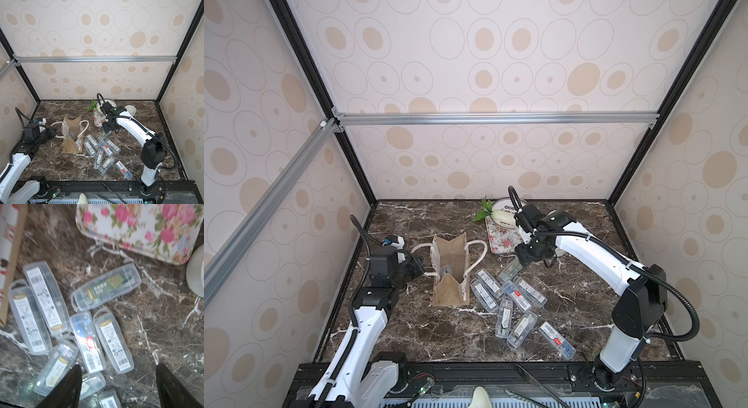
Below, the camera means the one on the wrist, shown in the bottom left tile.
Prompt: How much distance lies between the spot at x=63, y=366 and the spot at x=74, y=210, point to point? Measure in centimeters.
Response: 28.1 cm

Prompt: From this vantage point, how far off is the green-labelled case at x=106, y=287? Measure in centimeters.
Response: 21.5 cm

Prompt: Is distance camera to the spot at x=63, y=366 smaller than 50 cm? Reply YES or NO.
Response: YES

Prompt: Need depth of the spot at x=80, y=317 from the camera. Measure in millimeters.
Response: 235 mm

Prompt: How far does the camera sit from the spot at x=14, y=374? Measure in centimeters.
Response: 29.2 cm

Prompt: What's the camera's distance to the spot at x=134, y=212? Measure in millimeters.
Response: 199 mm

